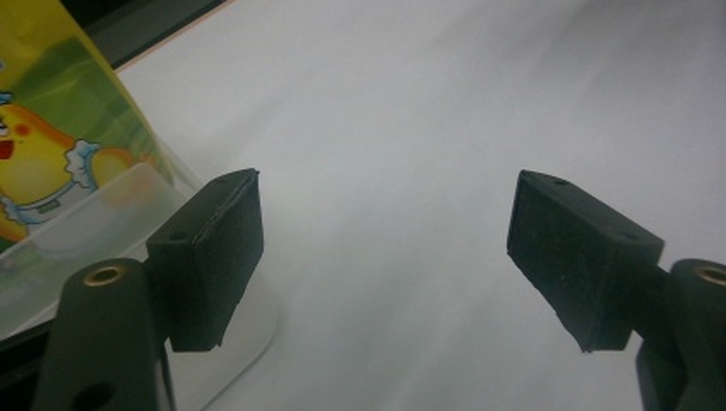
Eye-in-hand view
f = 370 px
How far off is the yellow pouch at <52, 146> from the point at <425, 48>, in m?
0.254 m
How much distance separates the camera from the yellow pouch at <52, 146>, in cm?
14.1 cm
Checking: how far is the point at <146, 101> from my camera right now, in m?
0.341 m
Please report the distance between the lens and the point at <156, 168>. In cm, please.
18.3 cm
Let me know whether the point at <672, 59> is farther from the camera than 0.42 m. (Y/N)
N
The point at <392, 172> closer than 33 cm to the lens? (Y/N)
Y
